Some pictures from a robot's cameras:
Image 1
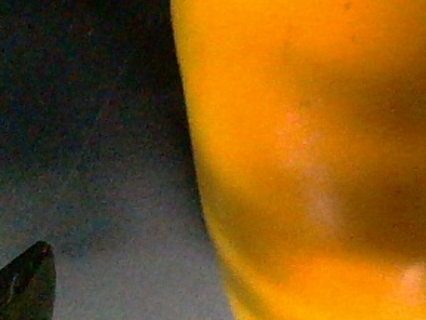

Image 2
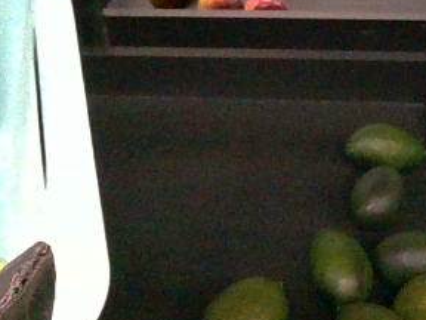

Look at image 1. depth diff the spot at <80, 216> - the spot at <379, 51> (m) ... 0.051
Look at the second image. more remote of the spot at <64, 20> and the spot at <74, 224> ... spot at <64, 20>
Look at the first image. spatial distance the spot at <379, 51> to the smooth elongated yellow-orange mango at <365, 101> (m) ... 0.007
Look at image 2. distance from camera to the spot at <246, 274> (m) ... 0.597
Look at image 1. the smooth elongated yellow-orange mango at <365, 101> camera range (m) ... 0.076
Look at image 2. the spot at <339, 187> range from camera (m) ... 0.691
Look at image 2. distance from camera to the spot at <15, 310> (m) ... 0.086
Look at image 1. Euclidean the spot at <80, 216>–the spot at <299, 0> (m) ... 0.072
